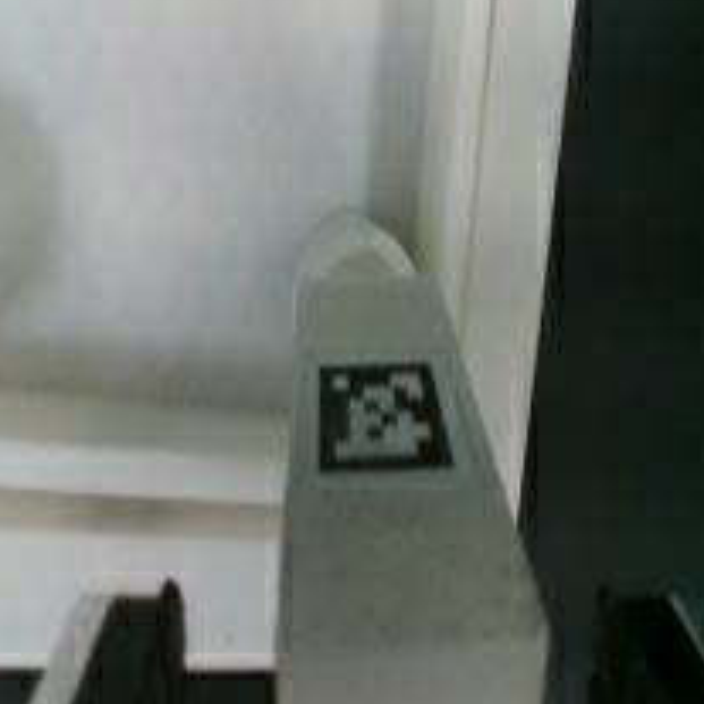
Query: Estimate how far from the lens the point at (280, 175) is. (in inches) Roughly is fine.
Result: 6
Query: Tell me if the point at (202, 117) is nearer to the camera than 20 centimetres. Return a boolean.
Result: True
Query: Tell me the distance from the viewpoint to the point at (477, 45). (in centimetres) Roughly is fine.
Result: 13
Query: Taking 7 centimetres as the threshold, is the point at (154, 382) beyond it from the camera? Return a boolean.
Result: True
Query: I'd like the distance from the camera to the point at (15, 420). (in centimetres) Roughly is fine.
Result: 14
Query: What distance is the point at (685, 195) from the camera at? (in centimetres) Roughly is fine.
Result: 18
